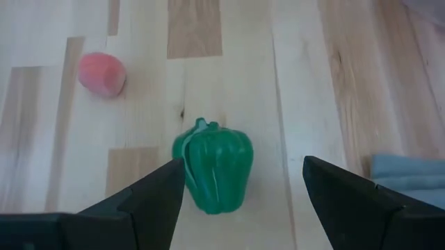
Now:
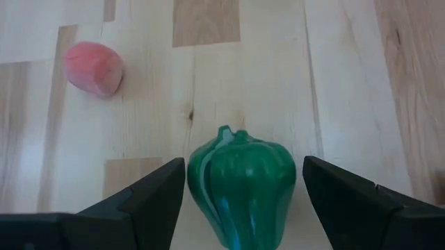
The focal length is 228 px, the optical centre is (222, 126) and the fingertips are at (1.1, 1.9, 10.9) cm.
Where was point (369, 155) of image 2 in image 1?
[319, 145]
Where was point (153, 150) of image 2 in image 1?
[150, 141]
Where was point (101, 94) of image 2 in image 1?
[108, 95]
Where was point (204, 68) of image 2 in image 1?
[193, 76]
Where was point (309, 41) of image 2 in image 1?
[276, 57]
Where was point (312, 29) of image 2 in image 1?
[278, 48]
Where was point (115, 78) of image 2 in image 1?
[119, 83]
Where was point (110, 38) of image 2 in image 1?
[114, 49]
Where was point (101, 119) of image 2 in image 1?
[107, 116]
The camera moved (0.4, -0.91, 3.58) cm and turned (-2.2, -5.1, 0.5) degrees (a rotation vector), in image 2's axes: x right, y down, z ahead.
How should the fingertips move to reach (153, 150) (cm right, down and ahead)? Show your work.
Same point in image 1: (150, 141)
Lens distortion: small
With the camera's turn undone = (150, 141) rotated by (2.2, 5.1, -0.5) degrees = (172, 132)
Parallax in x = 172 - 153 = 19 px
Pixels from centre = 172 - 222 = -50 px
Depth = (focal length * move right - pixels from centre * move ahead) / parallax = (228 * 0.4 - (-50) * 3.58) / 19 = (91.2 - (-179)) / 19 = 270.2 / 19 = 14.2 cm
Right of the camera = (x - centre x) * depth / focal length = (153 - 222) * 14.2 / 228 = -4.3 cm
Down from the camera = (y - centre y) * depth / focal length = (150 - 126) * 14.2 / 228 = 1.5 cm
From the fingertips = (right, down, depth) - fingertips = (-4.3, 1.5, 14.2) - (1.1, 1.9, 10.9) = (-5.4, -0.4, 3.3) cm
If I closed now, would that point be between the fingertips? no
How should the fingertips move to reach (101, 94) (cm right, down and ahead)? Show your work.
Same point in image 1: (108, 95)
Lens distortion: small
With the camera's turn undone = (108, 95) rotated by (2.2, 5.1, -0.5) degrees = (131, 88)
Parallax in x = 131 - 101 = 30 px
Pixels from centre = 131 - 222 = -91 px
Depth = (focal length * move right - pixels from centre * move ahead) / parallax = (228 * 0.4 - (-91) * 3.58) / 30 = (91.2 - (-325.78)) / 30 = 416.98 / 30 = 13.9 cm
Right of the camera = (x - centre x) * depth / focal length = (101 - 222) * 13.9 / 228 = -7.4 cm
Down from the camera = (y - centre y) * depth / focal length = (94 - 126) * 13.9 / 228 = -2.0 cm
From the fingertips = (right, down, depth) - fingertips = (-7.4, -2.0, 13.9) - (1.1, 1.9, 10.9) = (-8.5, -3.9, 3.0) cm
If I closed now, would that point be between the fingertips? no
